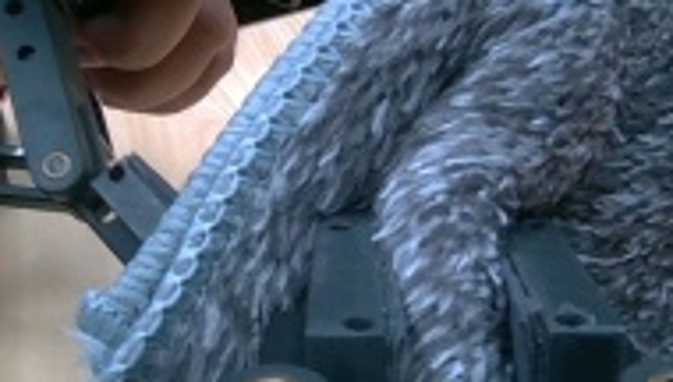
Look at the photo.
The surface at x=628, y=235 lies at a distance from the surface at x=458, y=249 of about 3.3 centimetres.
Between the surface at x=508, y=47 and the surface at x=494, y=150, the distance is 1.4 centimetres.
The picture puts the surface at x=79, y=203 at a depth of 13.9 centimetres.
